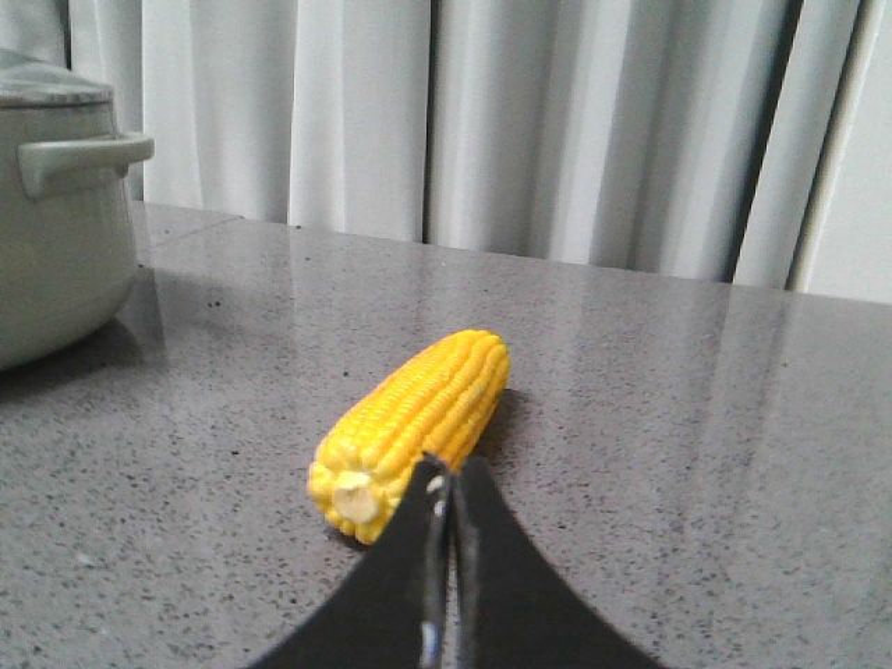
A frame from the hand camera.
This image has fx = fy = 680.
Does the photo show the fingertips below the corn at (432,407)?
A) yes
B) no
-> A)
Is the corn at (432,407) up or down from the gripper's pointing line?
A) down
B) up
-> A)
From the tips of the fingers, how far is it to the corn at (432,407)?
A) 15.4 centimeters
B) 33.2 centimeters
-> A)
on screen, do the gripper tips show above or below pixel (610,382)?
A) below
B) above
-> A)
